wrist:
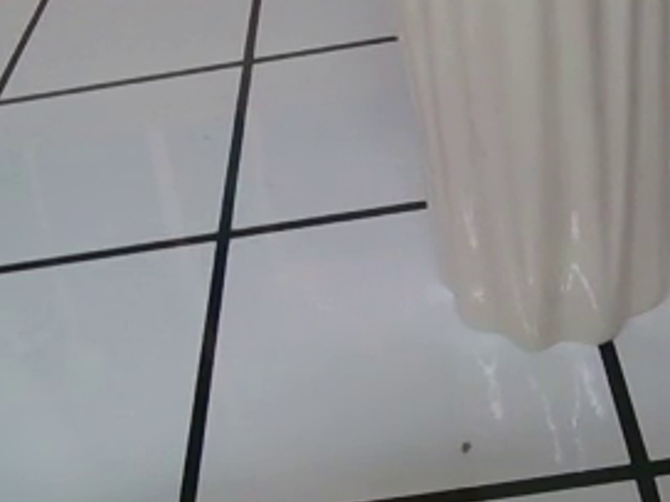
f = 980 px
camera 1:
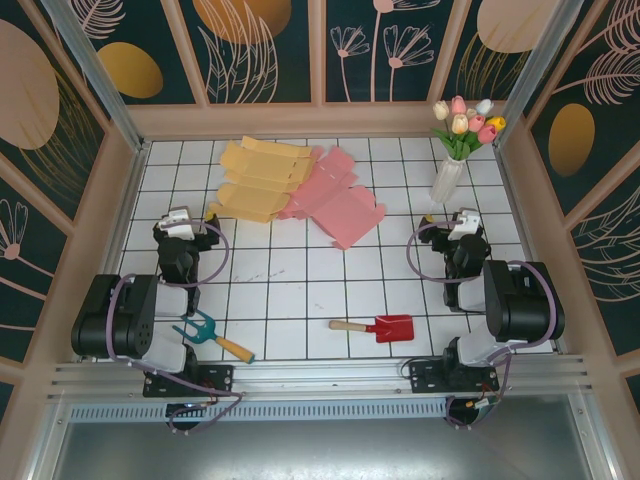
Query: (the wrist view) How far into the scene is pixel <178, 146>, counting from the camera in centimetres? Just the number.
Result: 33
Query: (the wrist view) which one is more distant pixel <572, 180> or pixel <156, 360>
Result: pixel <156, 360>
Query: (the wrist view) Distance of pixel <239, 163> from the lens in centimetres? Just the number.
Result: 32
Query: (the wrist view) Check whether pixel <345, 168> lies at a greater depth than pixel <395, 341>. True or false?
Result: True.
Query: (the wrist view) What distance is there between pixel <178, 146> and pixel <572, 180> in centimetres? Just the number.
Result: 17
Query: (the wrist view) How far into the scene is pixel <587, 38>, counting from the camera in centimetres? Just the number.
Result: 17
